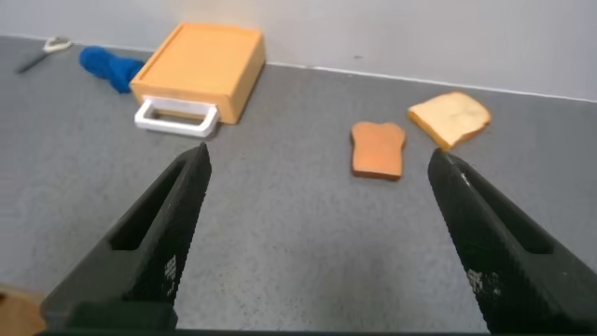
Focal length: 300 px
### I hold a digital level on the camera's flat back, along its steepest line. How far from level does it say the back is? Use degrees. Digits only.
36

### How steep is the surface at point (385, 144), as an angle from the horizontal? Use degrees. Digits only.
1

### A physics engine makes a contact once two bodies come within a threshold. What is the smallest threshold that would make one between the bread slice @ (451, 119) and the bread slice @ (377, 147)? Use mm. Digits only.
47

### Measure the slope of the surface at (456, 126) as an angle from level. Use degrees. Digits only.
0

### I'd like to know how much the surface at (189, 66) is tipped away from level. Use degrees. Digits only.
0

